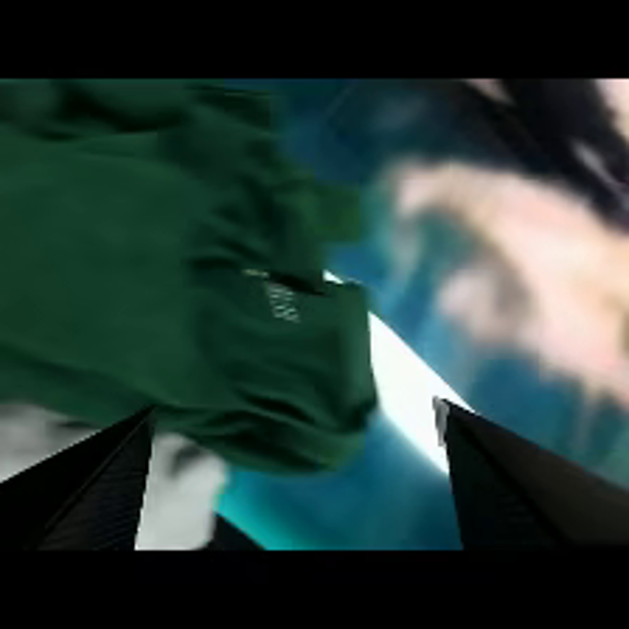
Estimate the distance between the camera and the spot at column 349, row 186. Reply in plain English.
The scene depth at the spot at column 349, row 186 is 16.4 in.

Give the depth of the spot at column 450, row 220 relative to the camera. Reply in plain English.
The depth of the spot at column 450, row 220 is 17.3 in.

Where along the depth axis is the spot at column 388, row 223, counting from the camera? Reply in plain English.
In this image, the depth of the spot at column 388, row 223 is roughly 16.8 in.

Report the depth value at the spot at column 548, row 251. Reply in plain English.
Measured from the camera, the spot at column 548, row 251 is 18.4 in away.

